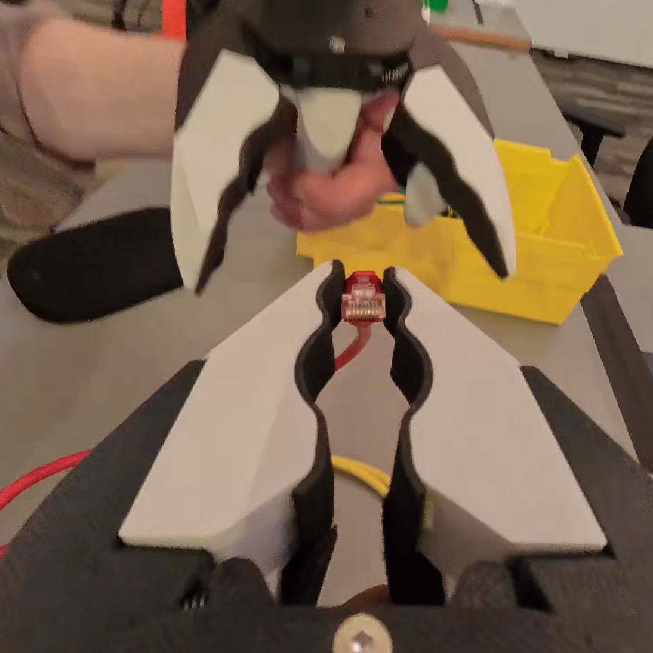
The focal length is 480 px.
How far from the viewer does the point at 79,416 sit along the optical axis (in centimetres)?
36.6

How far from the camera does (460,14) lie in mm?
1739

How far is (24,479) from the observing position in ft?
0.861

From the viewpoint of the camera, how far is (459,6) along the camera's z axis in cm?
181.7

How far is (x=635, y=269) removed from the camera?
57.8 centimetres

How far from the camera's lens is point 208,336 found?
0.435 metres

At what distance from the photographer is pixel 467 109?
0.192 meters

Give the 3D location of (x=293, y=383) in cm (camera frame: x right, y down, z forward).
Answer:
(-0.6, 1.0, 9.0)

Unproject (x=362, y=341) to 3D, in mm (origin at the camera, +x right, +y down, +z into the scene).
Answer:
(18, 6, 226)

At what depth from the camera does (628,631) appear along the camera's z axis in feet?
0.174

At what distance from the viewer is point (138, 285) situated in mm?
448

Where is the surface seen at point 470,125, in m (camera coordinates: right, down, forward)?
(0.059, -0.082, 0.189)
